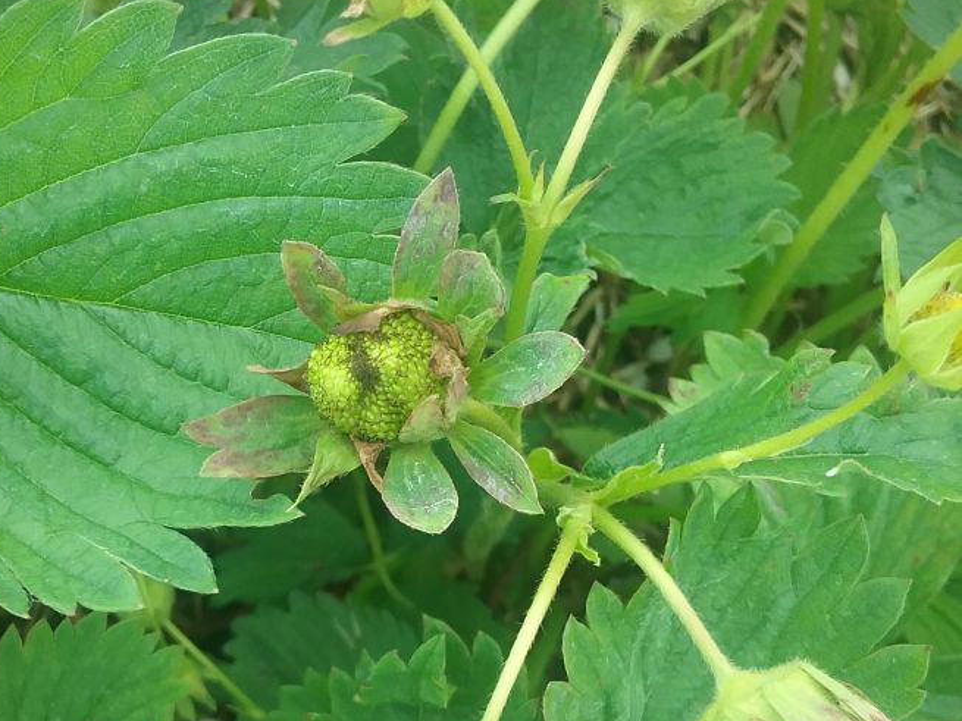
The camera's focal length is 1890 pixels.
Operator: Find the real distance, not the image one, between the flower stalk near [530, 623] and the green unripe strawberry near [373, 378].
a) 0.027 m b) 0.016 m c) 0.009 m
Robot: a
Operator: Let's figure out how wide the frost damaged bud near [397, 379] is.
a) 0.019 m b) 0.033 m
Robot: b
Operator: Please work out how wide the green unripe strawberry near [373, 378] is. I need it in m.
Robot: 0.012 m
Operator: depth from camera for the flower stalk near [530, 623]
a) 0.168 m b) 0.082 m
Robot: a
